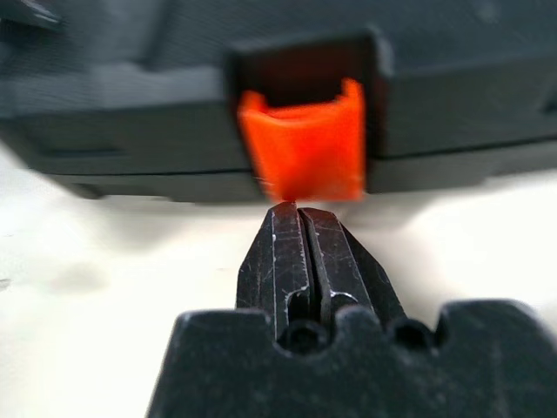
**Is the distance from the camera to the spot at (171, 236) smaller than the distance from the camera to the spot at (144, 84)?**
No.

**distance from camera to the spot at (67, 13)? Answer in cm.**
9.6 centimeters.

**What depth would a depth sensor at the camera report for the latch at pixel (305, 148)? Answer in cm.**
8.5 centimeters.

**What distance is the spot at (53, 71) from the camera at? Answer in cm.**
9.0 centimeters.

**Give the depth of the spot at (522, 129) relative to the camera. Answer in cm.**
8.3 centimeters.

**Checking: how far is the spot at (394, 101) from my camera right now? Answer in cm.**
7.5 centimeters.

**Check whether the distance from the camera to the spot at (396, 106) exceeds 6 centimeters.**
Yes.

